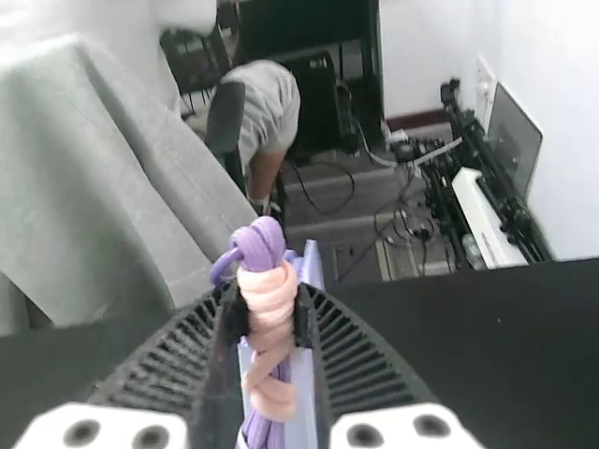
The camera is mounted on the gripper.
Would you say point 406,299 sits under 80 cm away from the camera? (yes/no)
Yes

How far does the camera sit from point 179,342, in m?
Approx. 0.098 m

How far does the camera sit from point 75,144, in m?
Approx. 0.480 m

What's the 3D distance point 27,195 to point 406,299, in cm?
Approx. 45.0 cm

